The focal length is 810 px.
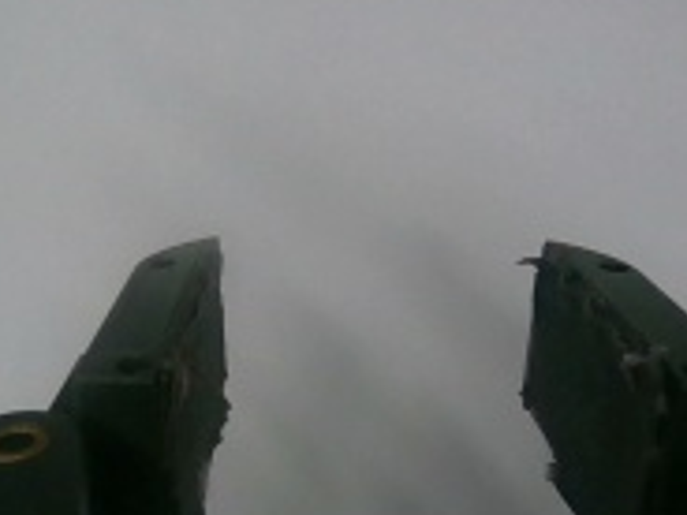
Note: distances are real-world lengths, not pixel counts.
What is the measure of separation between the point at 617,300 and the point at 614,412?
0.01 meters

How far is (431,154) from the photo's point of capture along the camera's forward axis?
18.6 cm

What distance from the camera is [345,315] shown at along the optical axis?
0.552 feet

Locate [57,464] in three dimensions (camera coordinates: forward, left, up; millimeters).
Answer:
(65, 24, -17)

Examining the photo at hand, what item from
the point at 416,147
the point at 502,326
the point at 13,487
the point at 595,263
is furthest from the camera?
the point at 416,147

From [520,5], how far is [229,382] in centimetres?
12.0

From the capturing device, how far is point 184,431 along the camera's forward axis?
0.257ft

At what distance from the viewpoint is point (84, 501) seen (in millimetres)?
62

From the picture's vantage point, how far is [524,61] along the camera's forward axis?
199 mm

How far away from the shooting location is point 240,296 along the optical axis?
17.0 centimetres

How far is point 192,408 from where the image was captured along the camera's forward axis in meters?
0.08

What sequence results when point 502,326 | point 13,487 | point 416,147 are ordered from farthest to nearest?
point 416,147 → point 502,326 → point 13,487

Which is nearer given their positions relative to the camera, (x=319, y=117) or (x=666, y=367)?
(x=666, y=367)

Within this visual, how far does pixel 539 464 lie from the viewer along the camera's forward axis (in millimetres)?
155

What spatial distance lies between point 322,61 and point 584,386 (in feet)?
0.43

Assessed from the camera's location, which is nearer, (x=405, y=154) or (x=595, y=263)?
(x=595, y=263)

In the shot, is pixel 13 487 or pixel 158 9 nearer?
pixel 13 487

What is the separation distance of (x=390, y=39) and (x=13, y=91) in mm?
94

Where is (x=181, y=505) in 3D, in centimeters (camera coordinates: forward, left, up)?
(7.5, 1.5, -2.3)

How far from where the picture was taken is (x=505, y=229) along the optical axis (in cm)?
17.8

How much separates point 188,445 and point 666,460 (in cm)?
4.4

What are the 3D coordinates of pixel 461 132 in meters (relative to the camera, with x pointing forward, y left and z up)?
(0.189, -0.027, 0.029)

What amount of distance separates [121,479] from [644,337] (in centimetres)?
5.1
